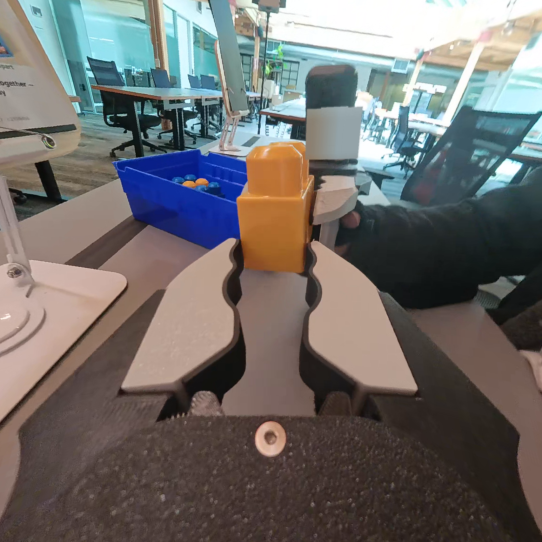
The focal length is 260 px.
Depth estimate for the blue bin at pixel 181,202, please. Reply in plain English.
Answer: The depth of the blue bin at pixel 181,202 is 39.3 cm.
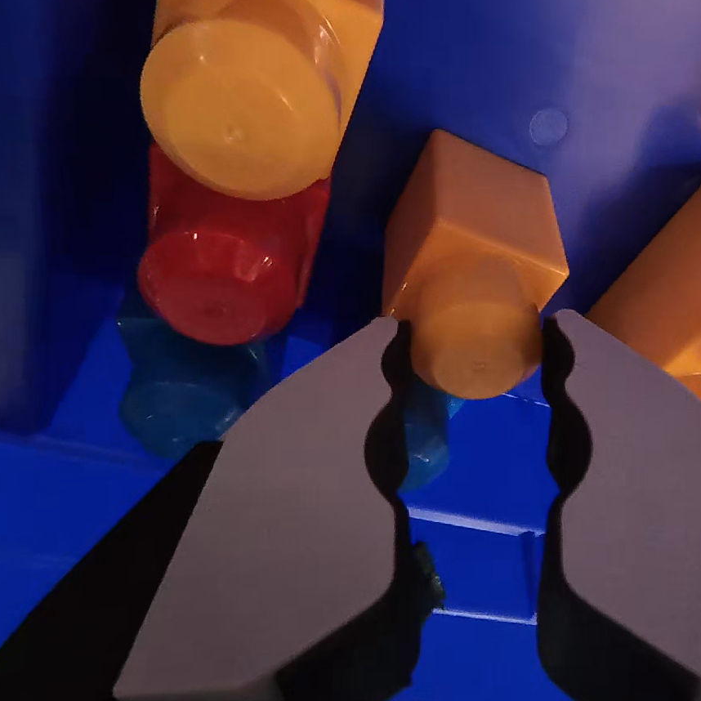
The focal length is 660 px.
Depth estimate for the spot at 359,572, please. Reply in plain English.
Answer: The depth of the spot at 359,572 is 7.5 cm.
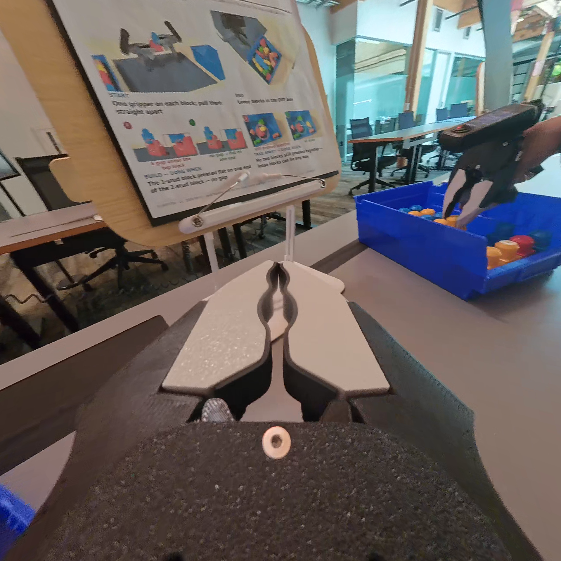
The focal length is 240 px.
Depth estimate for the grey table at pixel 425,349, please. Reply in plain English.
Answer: The depth of the grey table at pixel 425,349 is 28.0 cm.
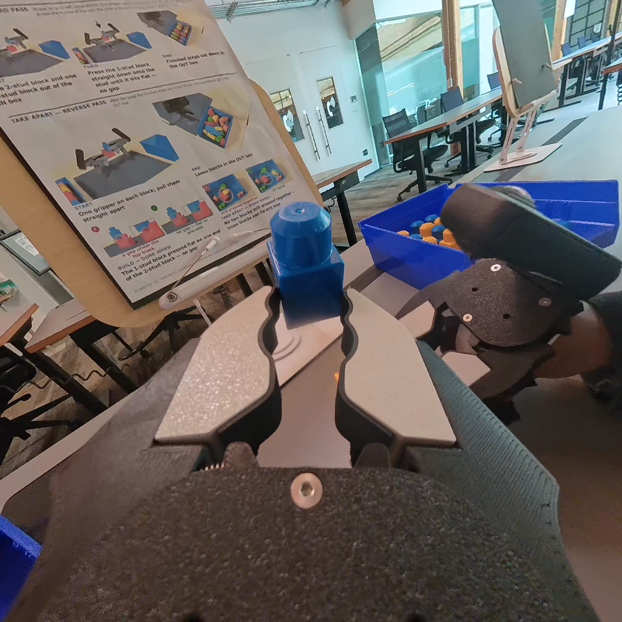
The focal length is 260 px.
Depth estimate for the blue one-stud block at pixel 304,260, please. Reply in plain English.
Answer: The depth of the blue one-stud block at pixel 304,260 is 11.3 cm.
